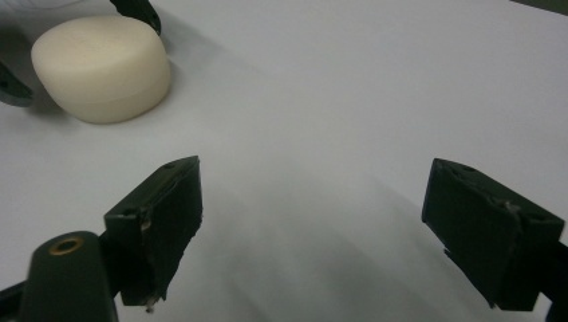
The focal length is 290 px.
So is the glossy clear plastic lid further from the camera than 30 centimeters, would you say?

not found

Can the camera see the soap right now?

yes

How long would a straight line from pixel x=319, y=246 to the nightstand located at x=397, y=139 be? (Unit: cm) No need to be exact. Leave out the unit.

not in frame

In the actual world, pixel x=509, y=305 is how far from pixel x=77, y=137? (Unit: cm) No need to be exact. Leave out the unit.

19

